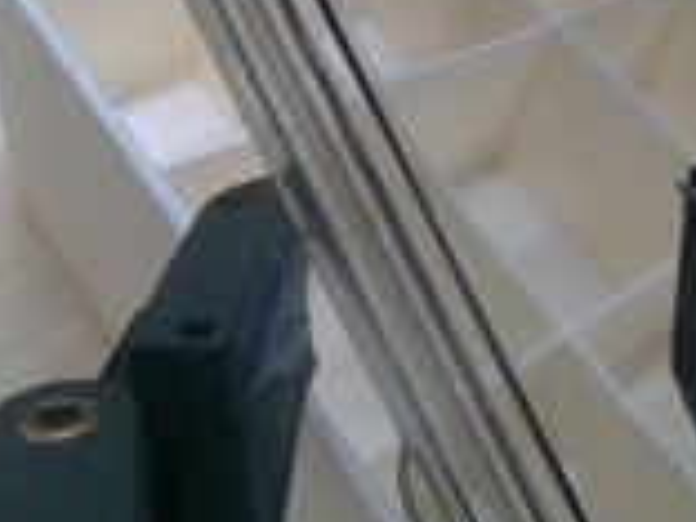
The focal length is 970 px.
[request] The point at (x=95, y=292) or the point at (x=649, y=73), which one's closer? Tell me briefly.
[reply] Looks like the point at (x=95, y=292).
[request] Quick check: how far is the point at (x=180, y=435) from the point at (x=559, y=229) (mm)? Tell me briefly.
[reply] 183 mm or so.
[request] distance from camera to the point at (x=408, y=377) (mm)? Answer in a sentence.
[reply] The point at (x=408, y=377) sits about 88 mm away.
